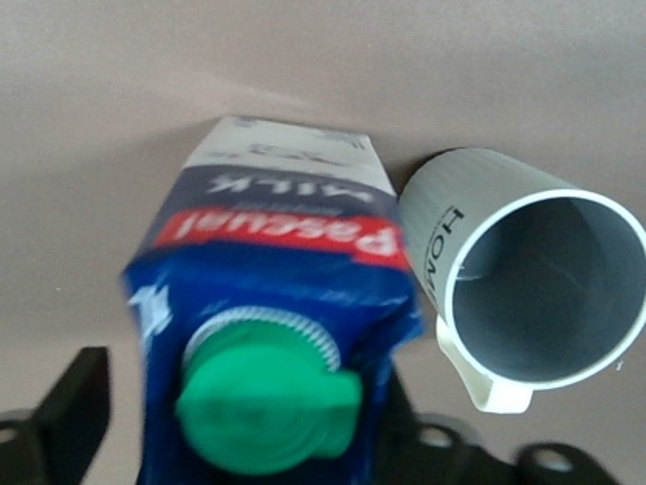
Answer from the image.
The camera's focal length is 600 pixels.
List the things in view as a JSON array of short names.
["milk carton", "white mug", "black gripper"]
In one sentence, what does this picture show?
A blue Pascual milk carton with a green cap stands next to a white mug on a plain surface, with black gripper parts at the bottom edge.
Say which of the cup @ (546, 288) and the blue carton @ (276, 242) is closer to the gripper's fingertips.
That's the blue carton.
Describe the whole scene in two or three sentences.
A camera looks down at a plain beige-grey surface holding a milk carton and, to its right, a white mug with dark lettering on its side. The carton is mostly blue with a red brand label and a green screw cap facing the camera. Black parts of a gripper show along the bottom of the image, on both sides of the carton.
